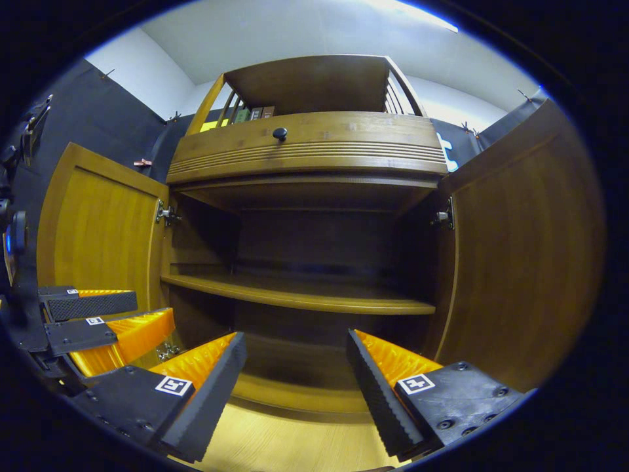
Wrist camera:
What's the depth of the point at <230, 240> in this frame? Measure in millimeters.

661 millimeters

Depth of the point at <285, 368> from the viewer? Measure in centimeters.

47.5 centimeters

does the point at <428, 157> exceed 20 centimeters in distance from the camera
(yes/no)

Yes

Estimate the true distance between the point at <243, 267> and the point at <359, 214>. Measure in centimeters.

43.6 centimeters

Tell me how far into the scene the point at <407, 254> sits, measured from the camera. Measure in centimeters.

48.6 centimeters

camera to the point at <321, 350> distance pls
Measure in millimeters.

611 millimeters

